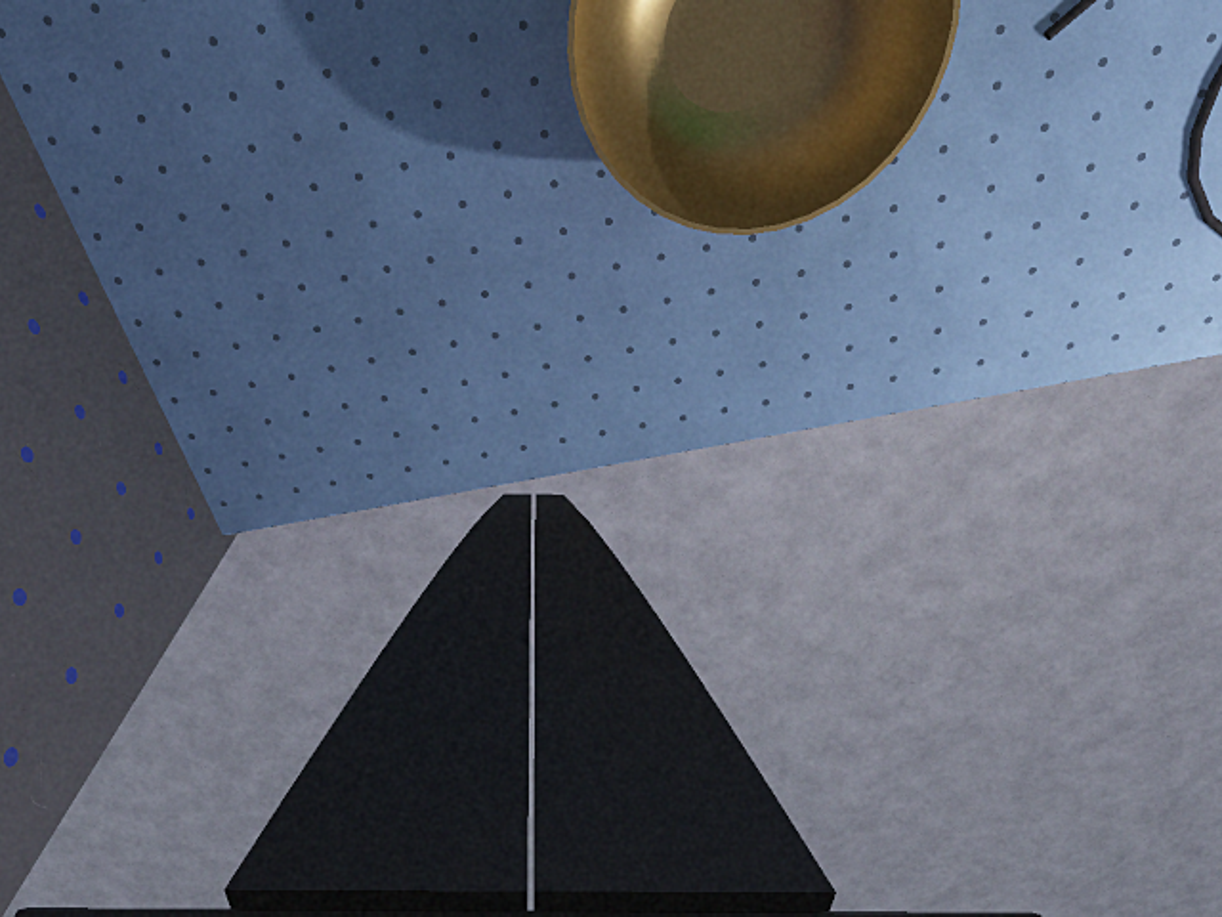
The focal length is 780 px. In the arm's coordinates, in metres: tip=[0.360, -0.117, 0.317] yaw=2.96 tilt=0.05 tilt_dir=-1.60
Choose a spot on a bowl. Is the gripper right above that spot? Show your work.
Bowl: pixel (753, 100)
Spot straight below the gripper: (539, 197)
Error right in the picture ≈ 0.118 m
Error up in the picture ≈ 0.054 m
Picture right, in the arm's axes = (cos(yaw), sin(yaw)) = (cos(2.96), sin(2.96)) = (-0.984, 0.181)
Picture up, in the arm's axes = (-sin(yaw), cos(yaw)) = (-0.181, -0.984)
Move = error right * picture right + error up * picture up = 0.118 * (-0.984, 0.181) + 0.054 * (-0.181, -0.984) = (-0.126, -0.032) m
New position = tip + move = (0.360, -0.117) + (-0.126, -0.032) = (0.234, -0.149) m
Distance to move = sqrt((-0.126)^2 + (-0.032)^2) = 0.130 m
Lined up (within 0.02 m)? 0.130 >= 0.02, so no
